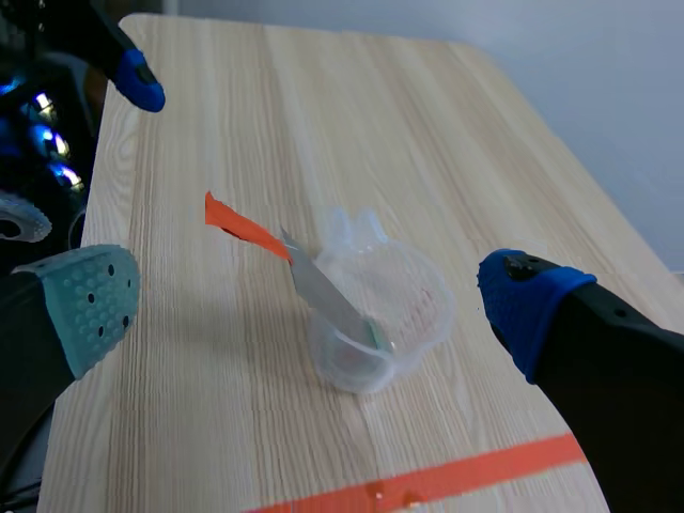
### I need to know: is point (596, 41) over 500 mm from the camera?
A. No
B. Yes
B.

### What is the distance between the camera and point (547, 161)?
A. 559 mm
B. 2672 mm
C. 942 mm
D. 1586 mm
A.

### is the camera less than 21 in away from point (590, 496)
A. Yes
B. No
A.

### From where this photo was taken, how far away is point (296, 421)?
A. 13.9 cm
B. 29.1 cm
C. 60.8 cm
B.

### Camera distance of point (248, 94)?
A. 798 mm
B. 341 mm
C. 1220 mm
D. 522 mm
D.

